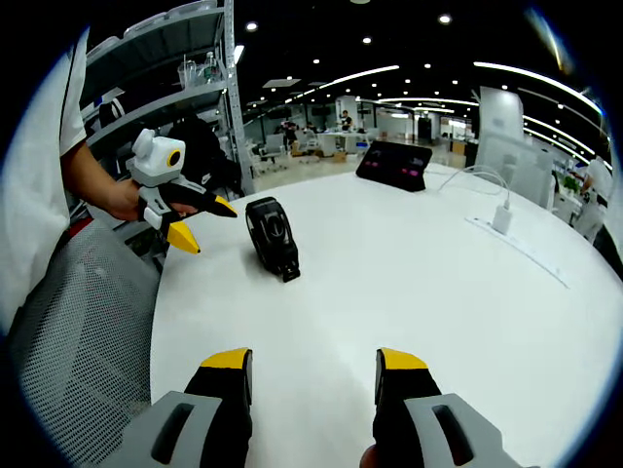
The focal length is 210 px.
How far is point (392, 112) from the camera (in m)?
4.543
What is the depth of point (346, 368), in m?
0.153
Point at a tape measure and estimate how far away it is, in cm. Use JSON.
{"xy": [273, 235], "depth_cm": 25.4}
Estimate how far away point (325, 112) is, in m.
5.060
